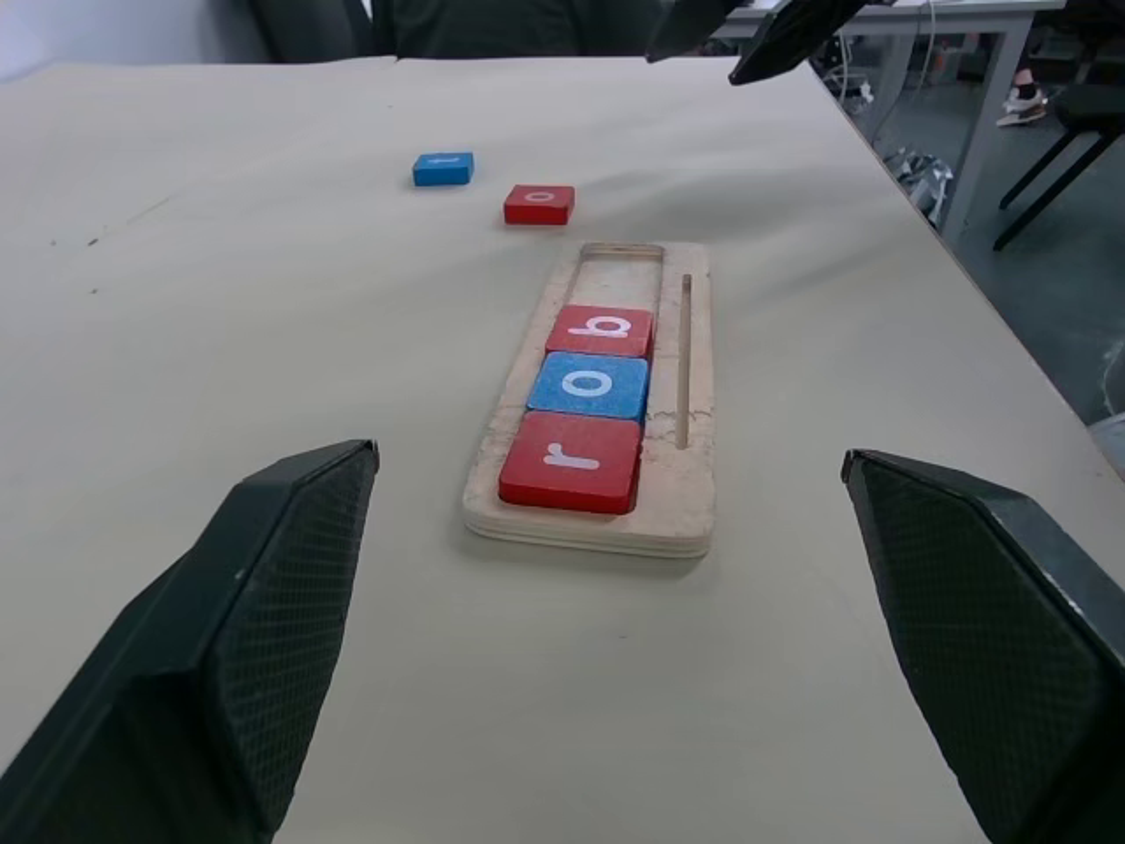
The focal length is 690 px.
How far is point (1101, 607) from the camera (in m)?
0.062
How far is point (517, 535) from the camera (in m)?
0.153
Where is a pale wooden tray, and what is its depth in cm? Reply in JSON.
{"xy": [661, 276], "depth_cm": 25.1}
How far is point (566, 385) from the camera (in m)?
0.185
